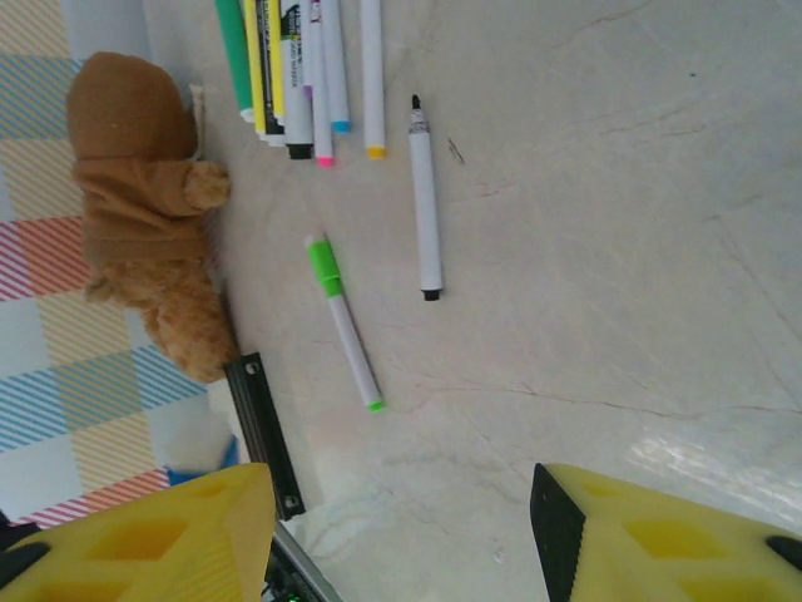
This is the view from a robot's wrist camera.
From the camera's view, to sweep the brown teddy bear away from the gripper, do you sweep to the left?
yes

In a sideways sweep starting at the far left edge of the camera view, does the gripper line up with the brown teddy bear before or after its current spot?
before

